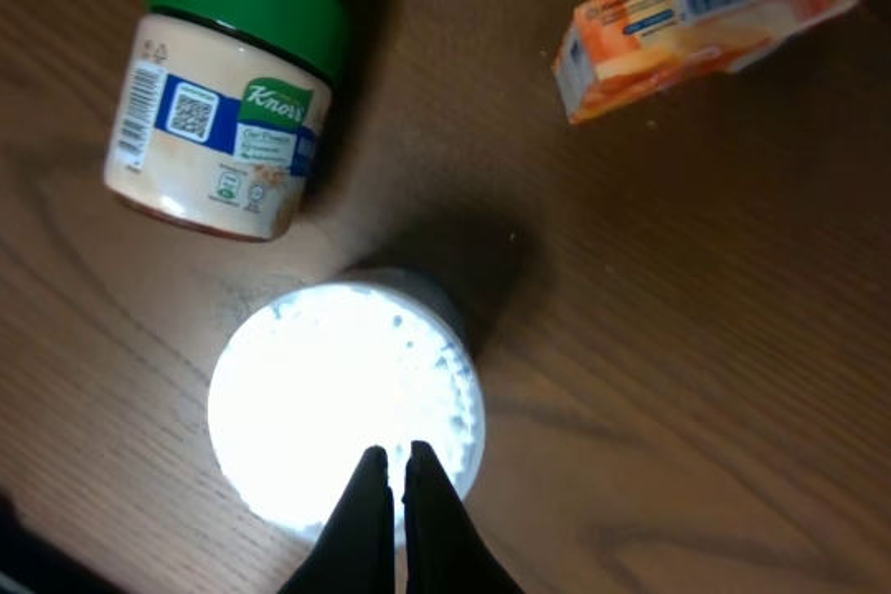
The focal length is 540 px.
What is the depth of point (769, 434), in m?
0.218
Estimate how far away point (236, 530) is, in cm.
25.3
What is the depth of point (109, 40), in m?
0.226
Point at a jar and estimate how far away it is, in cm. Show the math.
Position in the image: (238, 58)
Edge pixels: (125, 79), (320, 128)
Size in pixels = sqrt((320 - 125)^2 + (128 - 79)^2) = 201 px
True size ≈ 6.2 cm
Depth = focal length * true size / size in pixels = 540 * 6.2 / 201 = 16.7 cm
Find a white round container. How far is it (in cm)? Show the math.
Position in the image: (345, 378)
Edge pixels: (208, 403), (483, 418)
Size in pixels = sqrt((483 - 208)^2 + (418 - 403)^2) = 275 px
True size ≈ 7.3 cm
Depth = focal length * true size / size in pixels = 540 * 7.3 / 275 = 14.3 cm
